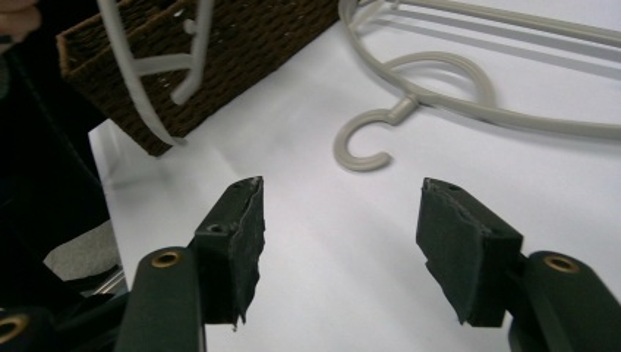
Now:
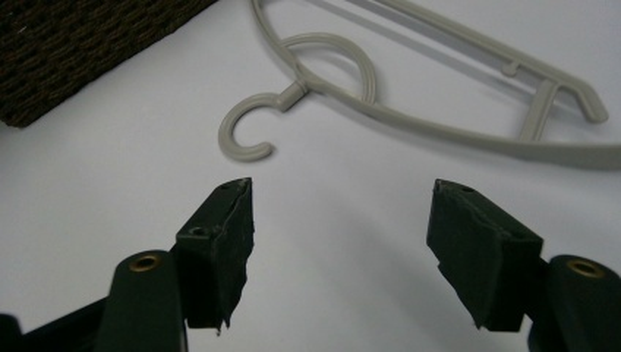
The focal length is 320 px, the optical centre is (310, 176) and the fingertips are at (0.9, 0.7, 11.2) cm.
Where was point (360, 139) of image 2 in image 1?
[480, 144]
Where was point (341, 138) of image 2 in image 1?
[460, 144]
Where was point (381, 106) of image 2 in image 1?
[494, 108]
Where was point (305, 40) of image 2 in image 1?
[407, 60]
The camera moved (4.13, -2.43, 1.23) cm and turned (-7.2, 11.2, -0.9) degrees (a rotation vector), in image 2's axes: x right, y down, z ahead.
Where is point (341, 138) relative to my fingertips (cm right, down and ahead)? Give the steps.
Match in image 1: (460, 144)
Lens distortion: small
Without the rotation = (460, 144) rotated by (7.2, -11.2, 0.9) degrees = (392, 108)
Shift in x = 392 - 341 = 51 px
Pixels from centre = 392 - 310 = 82 px
Depth = (focal length · move right - pixels from centre · move ahead) / shift = (320 · 4.13 - 82 · 1.23) / 51 = (1321.6 - 100.86) / 51 = 1220.74 / 51 = 23.9 cm
Right of the camera = (x - centre x) · depth / focal length = (341 - 310) · 23.9 / 320 = 2.3 cm
Down from the camera = (y - centre y) · depth / focal length = (138 - 176) · 23.9 / 320 = -2.8 cm
From the fingertips = (right, down, depth) - fingertips = (2.3, -2.8, 23.9) - (0.9, 0.7, 11.2) = (1.4, -3.5, 12.7) cm
Is that point where the fingertips would close? no
